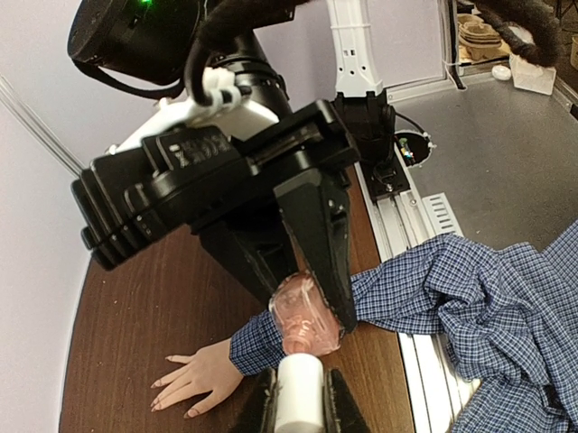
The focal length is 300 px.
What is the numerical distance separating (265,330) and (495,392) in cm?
29.5

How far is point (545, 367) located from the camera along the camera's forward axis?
0.757 feet

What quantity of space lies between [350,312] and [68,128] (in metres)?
0.859

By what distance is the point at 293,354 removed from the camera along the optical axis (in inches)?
4.28

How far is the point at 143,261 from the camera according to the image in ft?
1.965

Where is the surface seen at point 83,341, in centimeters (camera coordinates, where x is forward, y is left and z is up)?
(53.2, 47.8, -26.0)

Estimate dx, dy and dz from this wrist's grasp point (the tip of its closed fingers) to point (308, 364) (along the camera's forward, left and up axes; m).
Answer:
(0.002, -0.003, 0.006)

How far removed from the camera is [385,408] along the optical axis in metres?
0.312

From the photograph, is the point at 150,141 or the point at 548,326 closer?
the point at 150,141

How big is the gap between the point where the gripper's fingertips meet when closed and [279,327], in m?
0.034

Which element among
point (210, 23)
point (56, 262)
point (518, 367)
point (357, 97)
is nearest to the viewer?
point (210, 23)

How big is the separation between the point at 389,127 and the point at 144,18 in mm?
389

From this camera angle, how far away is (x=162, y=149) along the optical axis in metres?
0.065

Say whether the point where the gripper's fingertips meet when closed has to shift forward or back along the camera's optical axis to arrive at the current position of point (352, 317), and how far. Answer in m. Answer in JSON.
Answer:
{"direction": "forward", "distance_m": 0.049}

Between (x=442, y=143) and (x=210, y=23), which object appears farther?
(x=442, y=143)

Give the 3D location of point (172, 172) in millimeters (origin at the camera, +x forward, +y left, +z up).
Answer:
(64, 28, 12)

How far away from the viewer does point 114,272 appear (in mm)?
614

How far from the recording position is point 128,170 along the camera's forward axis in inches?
2.53

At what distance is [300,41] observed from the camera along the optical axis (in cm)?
51.8

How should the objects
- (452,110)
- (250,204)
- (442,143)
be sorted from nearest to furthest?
1. (250,204)
2. (442,143)
3. (452,110)

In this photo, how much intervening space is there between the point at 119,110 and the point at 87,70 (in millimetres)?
619

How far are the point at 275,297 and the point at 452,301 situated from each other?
10.03 inches

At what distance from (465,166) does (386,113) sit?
6.88 inches

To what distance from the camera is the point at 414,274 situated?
0.346m

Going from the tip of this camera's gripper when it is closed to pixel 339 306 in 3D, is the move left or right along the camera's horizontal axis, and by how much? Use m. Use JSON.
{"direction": "right", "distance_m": 0.018}

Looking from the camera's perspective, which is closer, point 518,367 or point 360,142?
point 518,367

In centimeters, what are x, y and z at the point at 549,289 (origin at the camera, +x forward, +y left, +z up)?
(28.1, -31.2, -7.9)
